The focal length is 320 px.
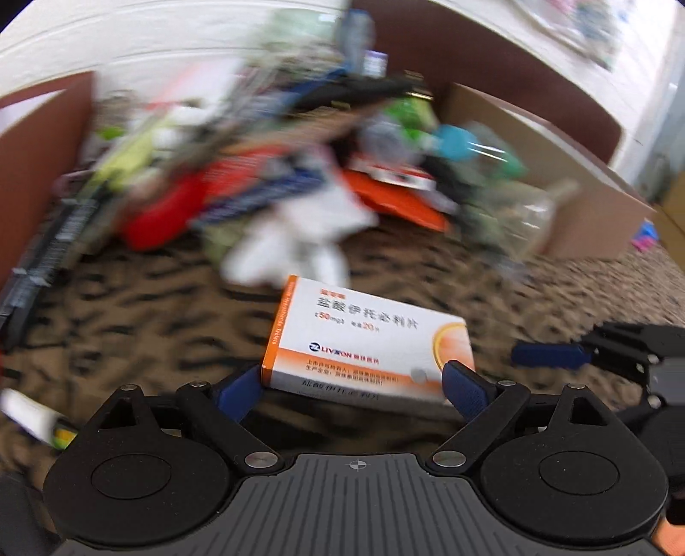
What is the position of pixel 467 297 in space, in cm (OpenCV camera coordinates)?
(9.1, 0.6, 24.6)

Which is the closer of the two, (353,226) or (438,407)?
(438,407)

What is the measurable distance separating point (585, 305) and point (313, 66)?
1.210 feet

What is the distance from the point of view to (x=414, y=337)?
0.170 m

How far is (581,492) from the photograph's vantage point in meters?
0.040

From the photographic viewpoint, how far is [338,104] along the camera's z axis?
239 mm

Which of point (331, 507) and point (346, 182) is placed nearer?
point (331, 507)

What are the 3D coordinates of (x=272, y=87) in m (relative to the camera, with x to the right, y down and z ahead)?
(-0.073, -0.179, 0.235)

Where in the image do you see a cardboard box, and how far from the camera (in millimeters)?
(557, 171), 295 millimeters

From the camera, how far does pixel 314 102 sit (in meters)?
0.228

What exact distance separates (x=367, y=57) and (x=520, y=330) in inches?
12.73

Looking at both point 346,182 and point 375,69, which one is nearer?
point 346,182

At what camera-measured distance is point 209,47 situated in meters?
0.295

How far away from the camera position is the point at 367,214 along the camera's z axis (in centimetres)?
23.1

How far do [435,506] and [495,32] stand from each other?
61.2 centimetres

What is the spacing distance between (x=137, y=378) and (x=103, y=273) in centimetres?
9.0

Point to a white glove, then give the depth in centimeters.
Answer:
(291, 244), 18.1 centimeters

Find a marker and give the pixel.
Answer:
(34, 421)

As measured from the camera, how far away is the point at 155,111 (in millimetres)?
235

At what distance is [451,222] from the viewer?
0.981ft
